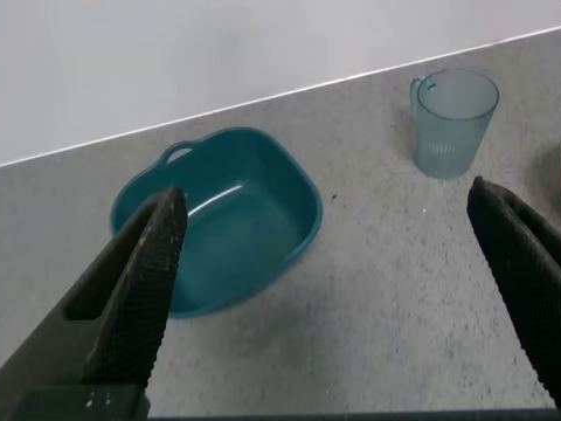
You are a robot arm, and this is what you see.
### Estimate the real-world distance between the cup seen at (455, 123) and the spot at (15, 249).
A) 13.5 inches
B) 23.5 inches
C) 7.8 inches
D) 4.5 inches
B)

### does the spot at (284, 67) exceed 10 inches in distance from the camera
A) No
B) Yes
B)

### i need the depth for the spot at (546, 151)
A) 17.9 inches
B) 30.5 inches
A)

